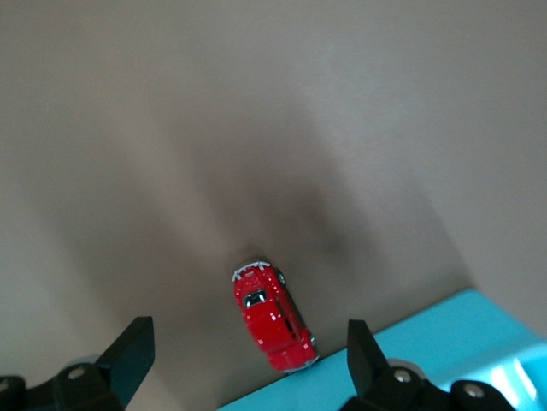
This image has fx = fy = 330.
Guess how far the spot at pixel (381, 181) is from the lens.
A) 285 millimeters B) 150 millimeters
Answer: A
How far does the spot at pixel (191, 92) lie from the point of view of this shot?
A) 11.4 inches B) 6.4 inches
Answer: A
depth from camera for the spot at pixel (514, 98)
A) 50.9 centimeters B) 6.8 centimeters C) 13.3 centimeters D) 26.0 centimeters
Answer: D
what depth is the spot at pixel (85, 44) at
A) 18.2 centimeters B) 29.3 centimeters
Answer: B
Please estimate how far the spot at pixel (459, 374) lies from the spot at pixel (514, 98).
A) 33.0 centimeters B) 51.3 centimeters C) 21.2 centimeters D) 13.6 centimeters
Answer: C
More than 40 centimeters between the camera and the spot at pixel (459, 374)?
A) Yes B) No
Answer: B
